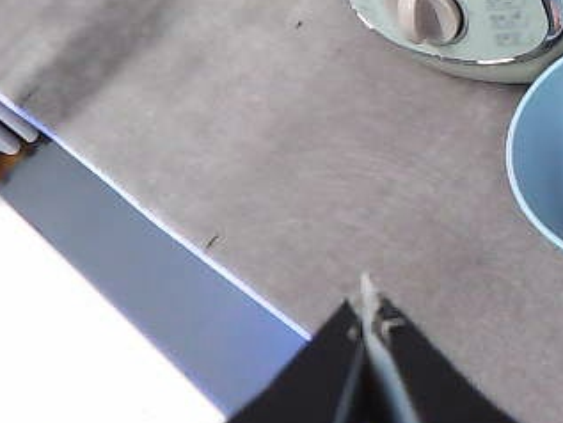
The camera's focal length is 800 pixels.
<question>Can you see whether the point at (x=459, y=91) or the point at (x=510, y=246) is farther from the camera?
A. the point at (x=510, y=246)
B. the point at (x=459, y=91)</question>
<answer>B. the point at (x=459, y=91)</answer>
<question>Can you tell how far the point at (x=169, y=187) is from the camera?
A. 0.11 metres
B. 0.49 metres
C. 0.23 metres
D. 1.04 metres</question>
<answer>B. 0.49 metres</answer>
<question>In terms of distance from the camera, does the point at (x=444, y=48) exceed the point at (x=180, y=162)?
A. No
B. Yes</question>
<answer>A. No</answer>
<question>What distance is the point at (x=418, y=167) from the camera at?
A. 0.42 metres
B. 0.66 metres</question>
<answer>A. 0.42 metres</answer>
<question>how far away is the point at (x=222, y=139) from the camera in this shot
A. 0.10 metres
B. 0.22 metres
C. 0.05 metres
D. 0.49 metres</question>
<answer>D. 0.49 metres</answer>
